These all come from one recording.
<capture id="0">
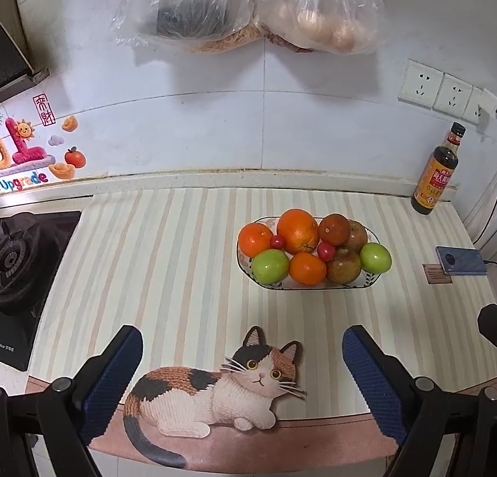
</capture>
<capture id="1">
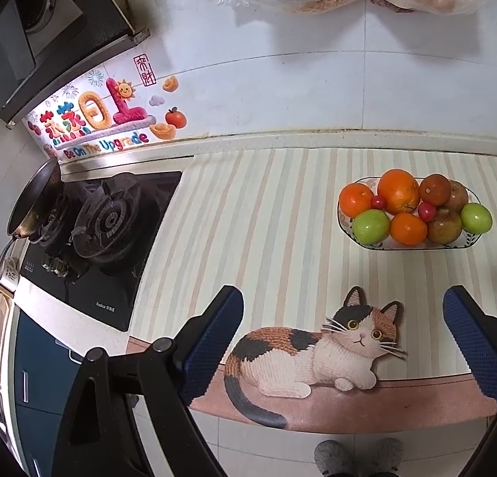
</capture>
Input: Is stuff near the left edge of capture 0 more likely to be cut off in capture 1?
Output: no
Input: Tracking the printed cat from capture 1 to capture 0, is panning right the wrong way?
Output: yes
